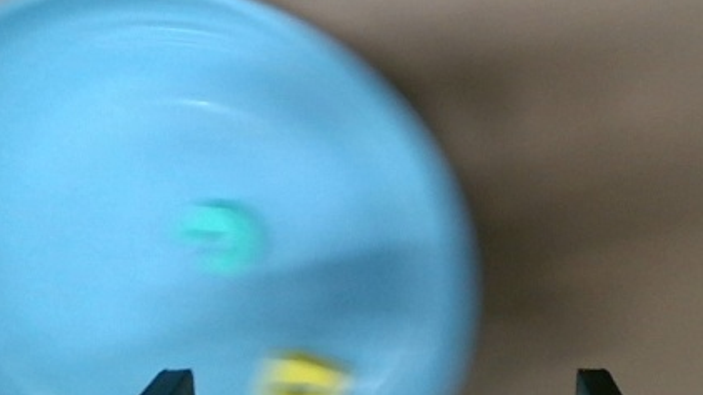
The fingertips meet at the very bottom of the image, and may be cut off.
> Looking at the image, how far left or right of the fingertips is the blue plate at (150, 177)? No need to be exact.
Left 8 centimeters
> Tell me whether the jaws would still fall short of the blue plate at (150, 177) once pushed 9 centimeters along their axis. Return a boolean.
False
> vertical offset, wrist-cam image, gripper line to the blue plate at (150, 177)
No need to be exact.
Up 4 centimeters
